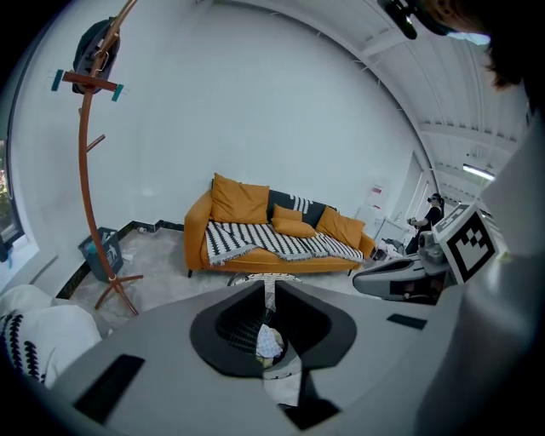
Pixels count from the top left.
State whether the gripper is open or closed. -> It looks partly open
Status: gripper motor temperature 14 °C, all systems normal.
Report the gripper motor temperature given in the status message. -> The gripper motor temperature is 14 °C.
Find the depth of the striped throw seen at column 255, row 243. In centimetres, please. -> 81 centimeters
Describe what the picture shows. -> A wide-angle view from a gripper shows a bright room with an orange sofa covered in cushions and a black-and-white patterned throw, a wooden coat stand on the left, and a person in the background on the right.
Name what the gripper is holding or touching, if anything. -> Possibly a crumpled, whitish item; it's unclear
